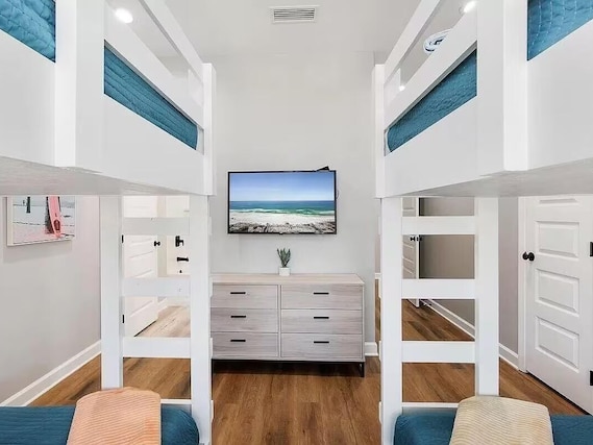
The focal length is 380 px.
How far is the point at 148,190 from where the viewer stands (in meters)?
1.27

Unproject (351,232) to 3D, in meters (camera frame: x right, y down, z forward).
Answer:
(0.49, 0.09, 3.43)

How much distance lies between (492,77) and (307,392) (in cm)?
247

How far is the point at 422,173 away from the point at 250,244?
249cm

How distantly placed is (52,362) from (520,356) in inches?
136

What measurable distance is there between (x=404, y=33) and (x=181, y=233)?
1.18 meters

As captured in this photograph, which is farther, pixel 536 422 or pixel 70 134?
pixel 536 422

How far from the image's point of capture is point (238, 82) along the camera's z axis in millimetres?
3453

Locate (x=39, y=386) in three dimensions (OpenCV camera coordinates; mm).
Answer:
(-1721, 1093, 2512)

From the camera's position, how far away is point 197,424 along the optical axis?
5.51ft

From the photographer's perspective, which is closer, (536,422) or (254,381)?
(536,422)

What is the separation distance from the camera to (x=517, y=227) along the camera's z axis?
118 inches

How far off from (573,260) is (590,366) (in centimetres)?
63

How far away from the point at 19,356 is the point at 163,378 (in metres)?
0.94

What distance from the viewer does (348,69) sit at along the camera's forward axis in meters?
3.44

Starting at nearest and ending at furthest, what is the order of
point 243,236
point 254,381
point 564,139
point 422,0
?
point 564,139, point 422,0, point 254,381, point 243,236

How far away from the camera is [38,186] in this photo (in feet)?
3.24

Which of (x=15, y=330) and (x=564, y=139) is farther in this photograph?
(x=15, y=330)

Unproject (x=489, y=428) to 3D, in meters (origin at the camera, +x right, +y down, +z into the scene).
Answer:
(0.62, 0.66, 1.26)

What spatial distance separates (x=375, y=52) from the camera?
341cm

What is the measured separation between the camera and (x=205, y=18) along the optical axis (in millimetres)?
2795

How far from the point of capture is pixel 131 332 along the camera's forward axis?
3689mm

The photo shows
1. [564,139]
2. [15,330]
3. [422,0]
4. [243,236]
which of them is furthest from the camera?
[243,236]
